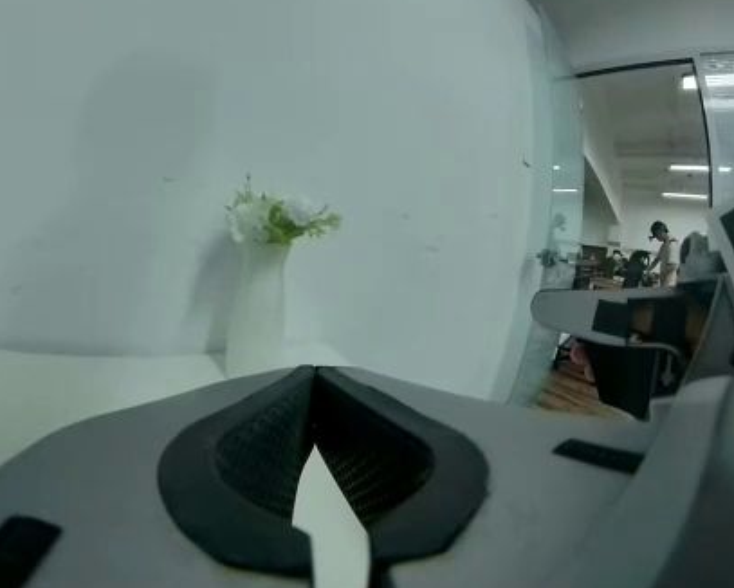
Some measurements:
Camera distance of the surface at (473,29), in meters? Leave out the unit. 0.673
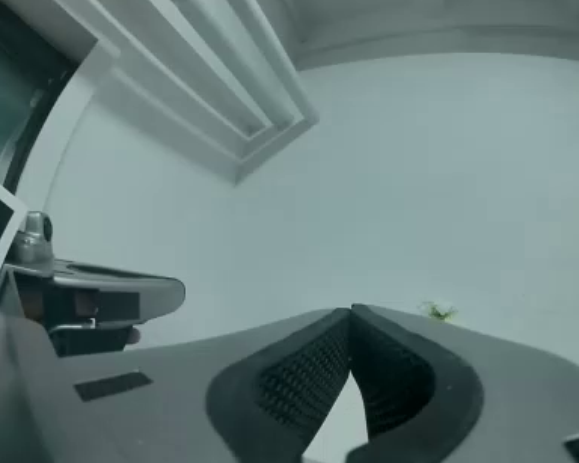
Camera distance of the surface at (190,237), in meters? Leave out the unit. 1.262
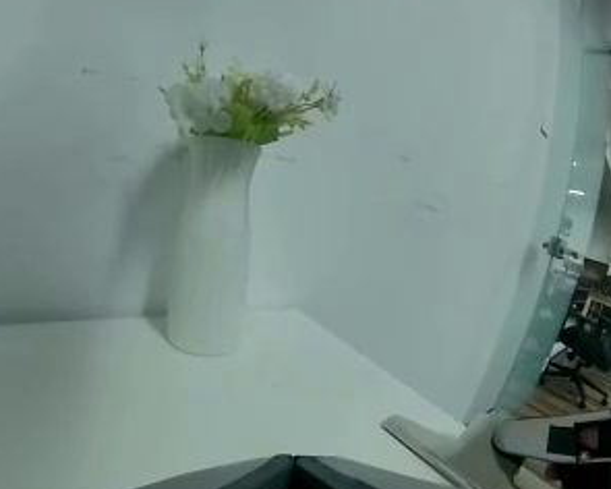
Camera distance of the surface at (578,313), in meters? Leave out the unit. 2.299
